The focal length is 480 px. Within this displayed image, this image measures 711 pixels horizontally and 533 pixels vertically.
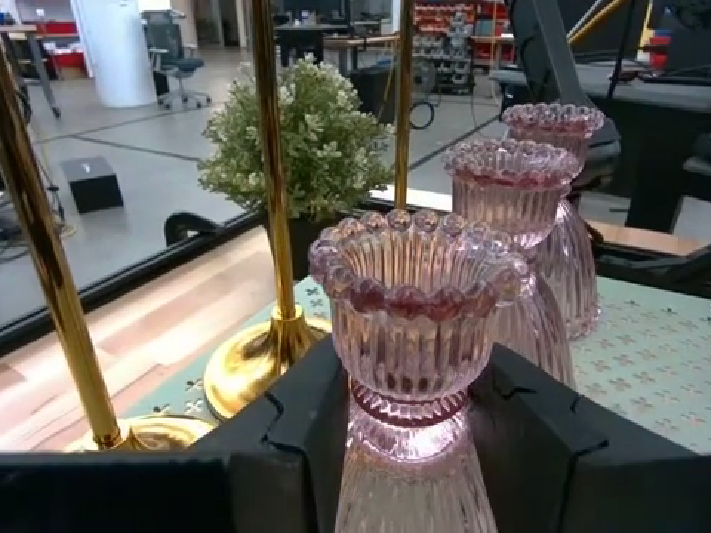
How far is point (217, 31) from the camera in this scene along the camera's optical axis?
16.415 feet

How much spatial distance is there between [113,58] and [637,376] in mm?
4988

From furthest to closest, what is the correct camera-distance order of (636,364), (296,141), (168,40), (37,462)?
1. (168,40)
2. (296,141)
3. (636,364)
4. (37,462)

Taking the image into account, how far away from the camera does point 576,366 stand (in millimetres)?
206

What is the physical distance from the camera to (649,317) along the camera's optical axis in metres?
0.246

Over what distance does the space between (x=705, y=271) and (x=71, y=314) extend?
552 mm

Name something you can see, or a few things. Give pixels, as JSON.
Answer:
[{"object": "pink glass holder", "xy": [415, 319]}]

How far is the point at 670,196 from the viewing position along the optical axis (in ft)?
2.388

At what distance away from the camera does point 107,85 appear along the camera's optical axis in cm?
436.1

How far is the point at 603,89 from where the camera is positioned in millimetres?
794

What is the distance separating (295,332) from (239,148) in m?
0.302

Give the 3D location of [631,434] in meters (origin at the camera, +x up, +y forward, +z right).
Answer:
(-0.022, 0.062, 0.036)

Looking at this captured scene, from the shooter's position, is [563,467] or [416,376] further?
[416,376]

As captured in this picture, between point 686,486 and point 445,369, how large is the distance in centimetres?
4.4

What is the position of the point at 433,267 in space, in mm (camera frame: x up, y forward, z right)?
(0, 97, 16)

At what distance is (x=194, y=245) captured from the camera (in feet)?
1.989

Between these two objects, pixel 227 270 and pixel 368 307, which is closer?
pixel 368 307

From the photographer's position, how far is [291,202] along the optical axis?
437 millimetres
